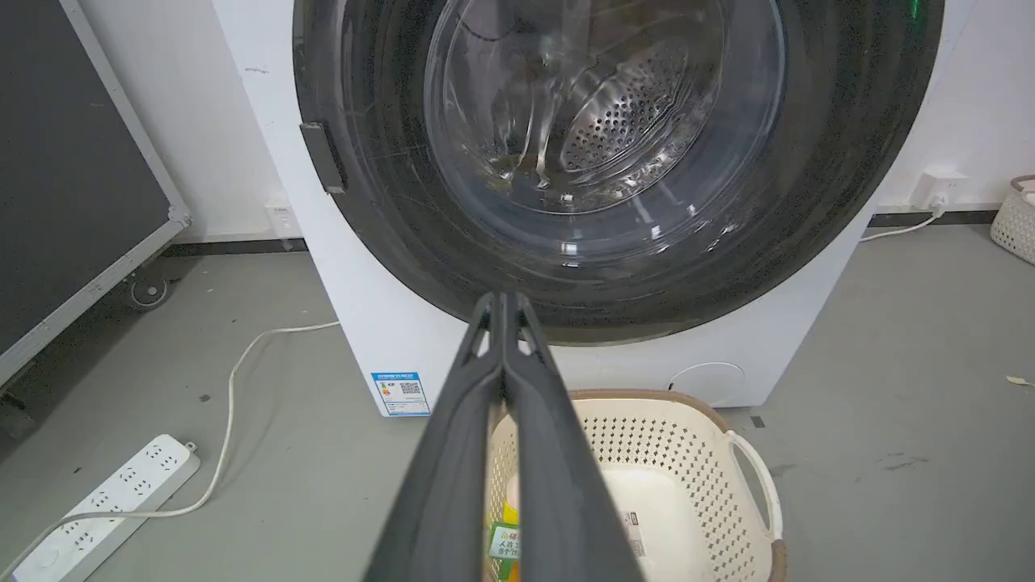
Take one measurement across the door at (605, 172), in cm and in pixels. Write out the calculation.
Physical span ≈ 46.7 cm
Endpoints: (338, 172), (885, 172)
Span in the image = 885 - 338 = 547 px
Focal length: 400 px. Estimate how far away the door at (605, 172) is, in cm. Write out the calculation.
Distance from the camera = focal length * physical span / span in the image = 400 * 46.7 / 547 = 34.1 cm
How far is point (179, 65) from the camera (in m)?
0.806
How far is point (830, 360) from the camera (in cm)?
70.8
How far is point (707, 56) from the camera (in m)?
0.346
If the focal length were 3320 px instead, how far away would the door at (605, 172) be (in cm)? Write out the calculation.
Distance from the camera = focal length * physical span / span in the image = 3320 * 46.7 / 547 = 283.4 cm
